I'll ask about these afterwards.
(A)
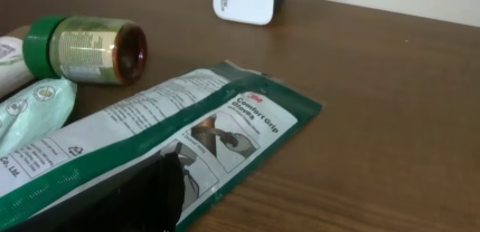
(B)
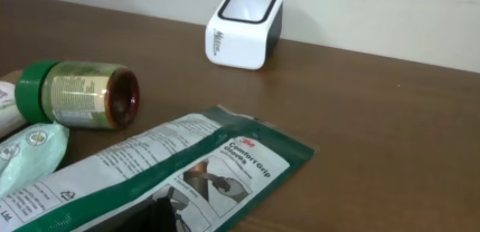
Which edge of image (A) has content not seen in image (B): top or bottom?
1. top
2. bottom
2. bottom

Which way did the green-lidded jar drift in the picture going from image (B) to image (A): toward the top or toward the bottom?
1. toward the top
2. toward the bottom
1. toward the top

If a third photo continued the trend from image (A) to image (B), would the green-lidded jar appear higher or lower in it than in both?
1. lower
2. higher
1. lower

